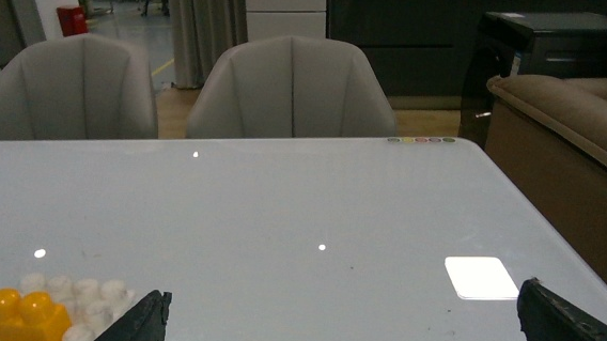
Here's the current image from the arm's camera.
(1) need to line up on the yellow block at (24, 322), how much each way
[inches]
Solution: left 9.7 inches, then down 8.4 inches
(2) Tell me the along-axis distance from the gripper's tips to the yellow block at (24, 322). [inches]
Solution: 7.7 inches
